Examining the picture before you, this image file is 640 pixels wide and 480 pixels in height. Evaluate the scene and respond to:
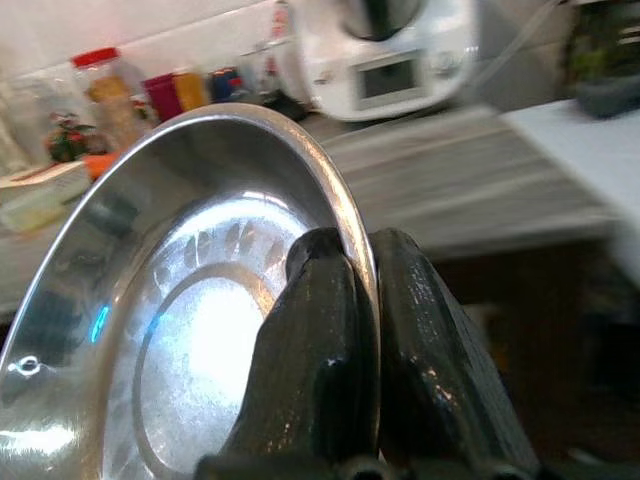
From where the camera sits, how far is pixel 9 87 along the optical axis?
975mm

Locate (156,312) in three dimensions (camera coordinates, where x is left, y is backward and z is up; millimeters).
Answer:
(68, -167, -33)

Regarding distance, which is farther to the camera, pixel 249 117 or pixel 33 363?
pixel 33 363

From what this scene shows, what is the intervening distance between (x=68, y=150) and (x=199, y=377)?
933 millimetres

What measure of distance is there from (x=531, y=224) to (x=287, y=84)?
0.657m

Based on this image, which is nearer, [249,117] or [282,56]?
[249,117]

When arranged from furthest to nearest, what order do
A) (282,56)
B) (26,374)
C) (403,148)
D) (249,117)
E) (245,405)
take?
(282,56), (403,148), (26,374), (249,117), (245,405)

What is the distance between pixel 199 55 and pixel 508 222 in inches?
32.46

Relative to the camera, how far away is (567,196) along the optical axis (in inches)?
12.67

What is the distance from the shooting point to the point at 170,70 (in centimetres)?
92.4

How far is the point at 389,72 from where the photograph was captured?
623 millimetres

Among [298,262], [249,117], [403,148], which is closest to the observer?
[298,262]

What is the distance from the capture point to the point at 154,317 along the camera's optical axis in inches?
6.57

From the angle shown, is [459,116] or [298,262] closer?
[298,262]

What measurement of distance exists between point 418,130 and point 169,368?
49.6 cm

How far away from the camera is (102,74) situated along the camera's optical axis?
87.0 centimetres

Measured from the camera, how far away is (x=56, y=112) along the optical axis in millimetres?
971

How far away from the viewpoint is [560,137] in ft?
1.430

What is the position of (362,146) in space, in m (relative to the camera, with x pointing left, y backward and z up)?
(-0.058, -0.564, 0.122)

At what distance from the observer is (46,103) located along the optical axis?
3.164 feet

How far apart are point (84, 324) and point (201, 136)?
3.99 inches

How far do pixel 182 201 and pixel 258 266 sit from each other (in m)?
0.050

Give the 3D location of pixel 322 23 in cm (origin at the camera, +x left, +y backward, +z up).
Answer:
(-0.3, -67.8, 35.4)
